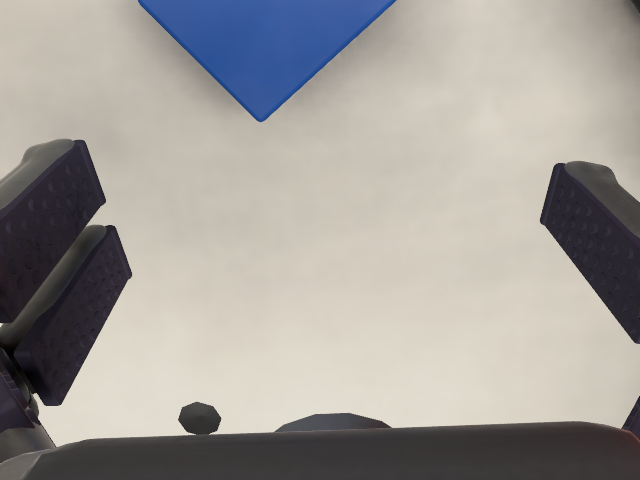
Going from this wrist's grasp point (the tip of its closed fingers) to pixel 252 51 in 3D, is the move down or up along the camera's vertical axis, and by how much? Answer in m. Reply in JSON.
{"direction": "up", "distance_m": 0.046}

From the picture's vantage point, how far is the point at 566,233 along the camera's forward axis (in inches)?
4.73

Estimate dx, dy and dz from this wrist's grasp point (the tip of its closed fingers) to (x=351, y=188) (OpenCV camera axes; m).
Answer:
(0.012, -0.011, 0.071)

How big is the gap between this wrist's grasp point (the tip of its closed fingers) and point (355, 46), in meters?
0.070

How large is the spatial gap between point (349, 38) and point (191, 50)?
0.047 metres

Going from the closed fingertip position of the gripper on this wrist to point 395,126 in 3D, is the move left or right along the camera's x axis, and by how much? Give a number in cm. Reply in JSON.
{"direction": "right", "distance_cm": 2.8}

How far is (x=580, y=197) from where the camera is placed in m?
0.114

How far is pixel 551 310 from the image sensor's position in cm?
24.6

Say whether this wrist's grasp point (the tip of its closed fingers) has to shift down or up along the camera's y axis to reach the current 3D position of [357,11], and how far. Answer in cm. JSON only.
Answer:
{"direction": "up", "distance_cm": 5.5}

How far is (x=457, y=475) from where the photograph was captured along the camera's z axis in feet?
0.068

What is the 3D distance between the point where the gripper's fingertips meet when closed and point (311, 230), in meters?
0.083

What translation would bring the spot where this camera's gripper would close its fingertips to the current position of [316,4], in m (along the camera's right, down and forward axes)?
(-0.003, -0.056, 0.003)

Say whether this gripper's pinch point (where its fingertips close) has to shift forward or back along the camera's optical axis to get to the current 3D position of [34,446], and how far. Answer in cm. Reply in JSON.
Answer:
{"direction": "back", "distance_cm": 7.6}

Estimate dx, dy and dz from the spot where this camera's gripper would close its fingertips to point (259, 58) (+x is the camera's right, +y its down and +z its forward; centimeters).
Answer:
(-2.0, -4.4, 1.1)

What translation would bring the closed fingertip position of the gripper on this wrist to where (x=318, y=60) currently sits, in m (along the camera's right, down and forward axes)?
(-0.002, -0.044, 0.011)

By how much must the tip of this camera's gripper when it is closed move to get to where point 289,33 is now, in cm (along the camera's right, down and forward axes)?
(-1.1, -5.0, 0.7)

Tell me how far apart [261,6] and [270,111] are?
0.031 m

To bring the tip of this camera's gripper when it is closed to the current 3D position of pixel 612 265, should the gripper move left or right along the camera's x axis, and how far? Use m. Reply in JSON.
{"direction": "right", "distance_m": 0.062}

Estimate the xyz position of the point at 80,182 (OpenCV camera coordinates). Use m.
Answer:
(-0.059, -0.014, 0.118)
